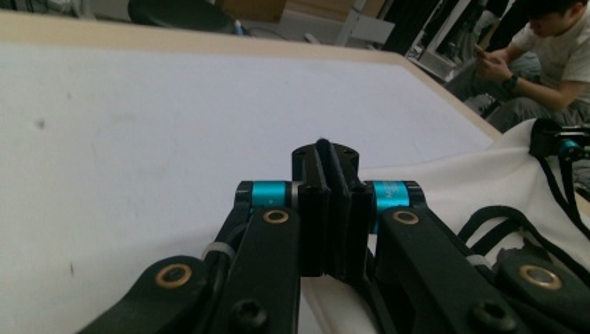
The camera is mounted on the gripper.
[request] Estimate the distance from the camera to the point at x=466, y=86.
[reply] about 1.66 m
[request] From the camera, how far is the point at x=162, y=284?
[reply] about 0.05 m
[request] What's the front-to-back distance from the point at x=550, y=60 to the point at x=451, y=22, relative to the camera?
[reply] about 1.36 m
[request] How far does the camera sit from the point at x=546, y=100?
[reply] about 1.34 m
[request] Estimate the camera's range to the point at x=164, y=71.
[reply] about 0.27 m
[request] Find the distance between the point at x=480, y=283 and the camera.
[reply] about 0.05 m
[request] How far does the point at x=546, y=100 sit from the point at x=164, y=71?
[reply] about 1.65 m
